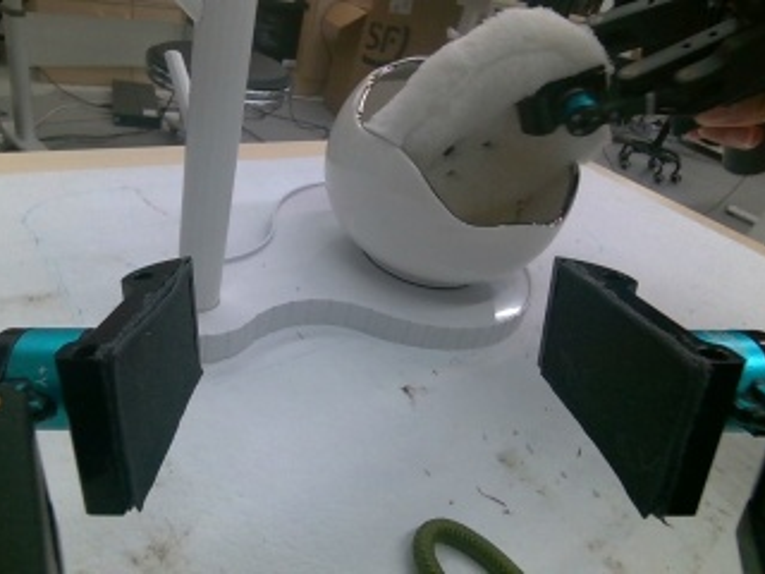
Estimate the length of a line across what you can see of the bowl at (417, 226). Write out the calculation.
True size ≈ 12.6 cm
Edge pixels: (336, 117), (536, 256)
Size in pixels = √((536 - 336)² + (256 - 117)²) = 244 px
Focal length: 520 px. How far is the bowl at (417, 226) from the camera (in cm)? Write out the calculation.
Depth = focal length · true size / size in pixels = 520 · 12.6 / 244 = 26.9 cm
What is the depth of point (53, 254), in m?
0.267
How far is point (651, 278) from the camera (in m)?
0.410
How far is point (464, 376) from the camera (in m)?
0.260
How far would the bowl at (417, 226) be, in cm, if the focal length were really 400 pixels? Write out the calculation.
Depth = focal length · true size / size in pixels = 400 · 12.6 / 244 = 20.7 cm
